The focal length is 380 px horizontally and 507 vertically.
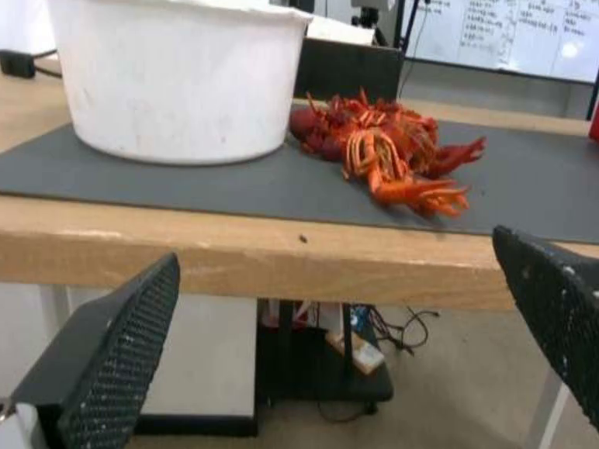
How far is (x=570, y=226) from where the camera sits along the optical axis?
0.266m

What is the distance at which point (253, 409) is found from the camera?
3.468ft

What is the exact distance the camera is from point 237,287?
0.194 m

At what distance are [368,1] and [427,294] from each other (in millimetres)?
1374

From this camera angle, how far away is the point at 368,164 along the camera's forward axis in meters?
0.274

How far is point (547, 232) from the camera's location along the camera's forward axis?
0.822 feet

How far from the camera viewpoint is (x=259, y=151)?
0.310 meters

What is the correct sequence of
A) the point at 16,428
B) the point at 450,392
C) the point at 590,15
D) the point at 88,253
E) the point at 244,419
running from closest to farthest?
the point at 16,428, the point at 88,253, the point at 244,419, the point at 450,392, the point at 590,15

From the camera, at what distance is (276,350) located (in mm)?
1198

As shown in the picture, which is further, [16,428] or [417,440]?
[417,440]

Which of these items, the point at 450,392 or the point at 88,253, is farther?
the point at 450,392

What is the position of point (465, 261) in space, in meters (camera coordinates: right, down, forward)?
(0.091, 0.015, 0.206)

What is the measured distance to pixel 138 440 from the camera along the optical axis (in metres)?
1.020

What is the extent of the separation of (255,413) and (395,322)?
2.399ft

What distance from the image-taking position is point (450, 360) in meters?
1.425

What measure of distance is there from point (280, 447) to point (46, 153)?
0.939 m

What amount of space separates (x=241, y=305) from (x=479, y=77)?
2611 millimetres

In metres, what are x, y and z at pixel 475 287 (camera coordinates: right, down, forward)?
(0.096, 0.026, 0.206)

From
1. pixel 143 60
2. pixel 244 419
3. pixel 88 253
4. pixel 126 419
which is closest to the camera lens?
pixel 126 419

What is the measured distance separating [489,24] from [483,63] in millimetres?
195

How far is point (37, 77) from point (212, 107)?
443 mm

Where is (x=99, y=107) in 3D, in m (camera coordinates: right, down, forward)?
(-0.142, -0.062, 0.266)

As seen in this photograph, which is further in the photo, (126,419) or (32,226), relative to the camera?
(32,226)
